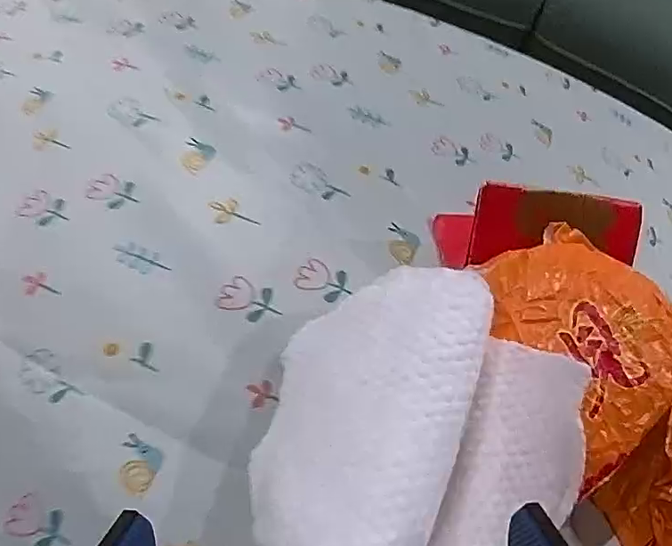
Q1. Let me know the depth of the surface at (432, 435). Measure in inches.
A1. Around 5.2 in.

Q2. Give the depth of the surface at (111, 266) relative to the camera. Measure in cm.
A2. Around 19.9 cm.

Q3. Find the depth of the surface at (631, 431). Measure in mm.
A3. Around 157 mm.

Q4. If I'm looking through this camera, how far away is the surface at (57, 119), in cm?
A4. Around 23.6 cm.

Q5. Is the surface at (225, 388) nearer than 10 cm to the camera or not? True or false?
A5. False.

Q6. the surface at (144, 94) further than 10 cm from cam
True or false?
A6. True.

